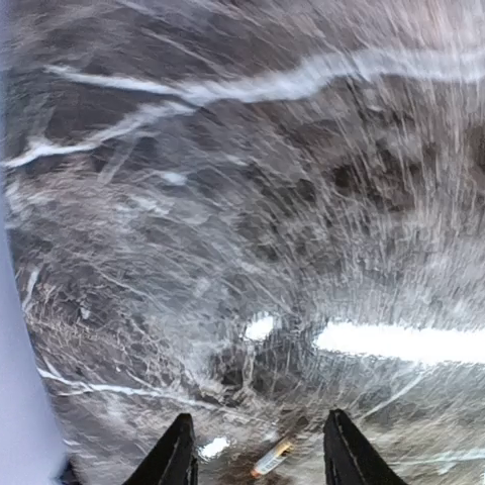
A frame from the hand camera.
claw alignment to the battery at column 272, row 460 ... 10 mm to the right, 128 mm down
